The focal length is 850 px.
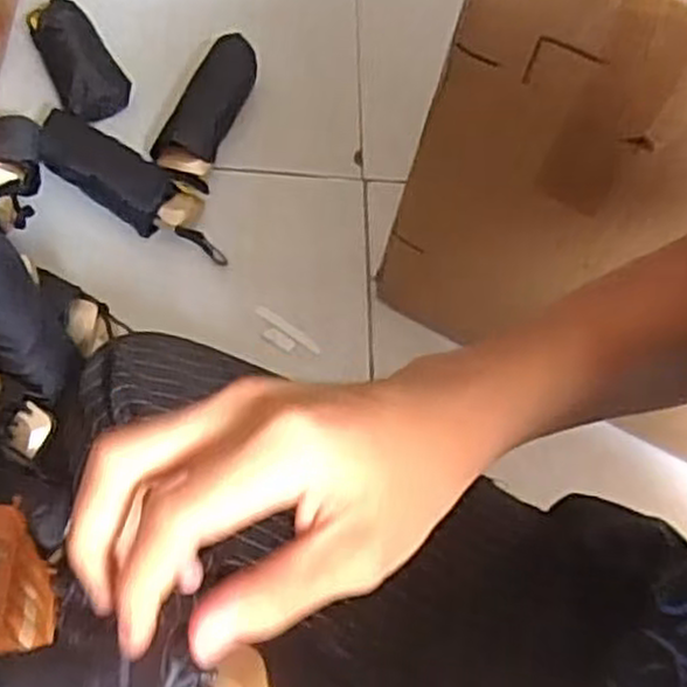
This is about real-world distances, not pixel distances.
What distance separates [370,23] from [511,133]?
19.51 inches

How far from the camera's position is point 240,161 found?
2.653 ft

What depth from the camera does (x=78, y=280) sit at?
0.694m

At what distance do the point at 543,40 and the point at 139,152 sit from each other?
42.0 centimetres

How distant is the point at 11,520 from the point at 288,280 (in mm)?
390

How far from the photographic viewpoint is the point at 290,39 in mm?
964

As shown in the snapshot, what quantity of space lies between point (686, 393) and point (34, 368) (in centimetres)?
39.6

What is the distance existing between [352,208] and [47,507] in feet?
1.402

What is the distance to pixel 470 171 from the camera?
24.02 inches

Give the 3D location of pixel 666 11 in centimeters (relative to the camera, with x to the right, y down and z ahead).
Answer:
(16.0, -17.0, 46.7)

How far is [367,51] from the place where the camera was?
97.8 cm

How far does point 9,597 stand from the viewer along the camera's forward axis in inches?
15.70

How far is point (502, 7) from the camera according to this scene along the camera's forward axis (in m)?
0.507

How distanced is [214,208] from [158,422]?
537mm

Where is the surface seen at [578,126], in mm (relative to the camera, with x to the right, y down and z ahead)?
(136, -131, 541)

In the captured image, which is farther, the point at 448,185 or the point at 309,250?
the point at 309,250

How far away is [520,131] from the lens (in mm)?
566

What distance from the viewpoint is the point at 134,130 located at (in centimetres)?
80.8

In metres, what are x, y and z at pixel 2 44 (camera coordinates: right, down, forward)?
(-0.389, -0.341, 0.909)
